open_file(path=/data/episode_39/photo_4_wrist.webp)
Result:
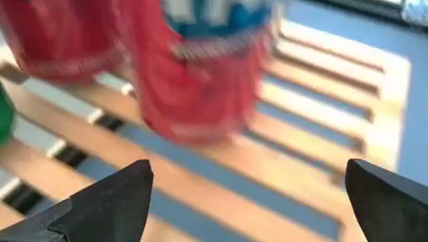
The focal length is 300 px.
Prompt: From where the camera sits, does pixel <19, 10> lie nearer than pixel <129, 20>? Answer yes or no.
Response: No

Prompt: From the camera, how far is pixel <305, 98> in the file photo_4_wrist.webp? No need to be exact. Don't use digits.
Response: One hundred ninety-two millimetres

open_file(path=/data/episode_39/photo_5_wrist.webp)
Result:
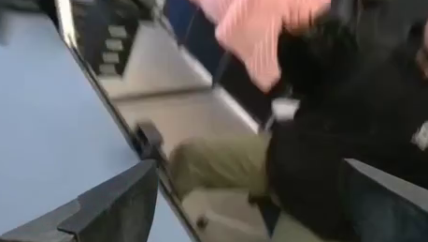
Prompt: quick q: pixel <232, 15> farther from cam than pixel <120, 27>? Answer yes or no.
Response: Yes

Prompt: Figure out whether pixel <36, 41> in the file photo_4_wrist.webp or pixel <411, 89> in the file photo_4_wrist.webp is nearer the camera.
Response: Pixel <36, 41> in the file photo_4_wrist.webp

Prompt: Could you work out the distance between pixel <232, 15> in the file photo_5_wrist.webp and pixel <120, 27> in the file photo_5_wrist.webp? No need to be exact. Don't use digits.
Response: One thousand four hundred sixty-four millimetres

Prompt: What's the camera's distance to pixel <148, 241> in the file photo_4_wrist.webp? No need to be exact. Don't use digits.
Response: One hundred nineteen millimetres

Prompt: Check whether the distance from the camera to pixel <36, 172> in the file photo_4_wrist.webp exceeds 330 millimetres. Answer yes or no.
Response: No

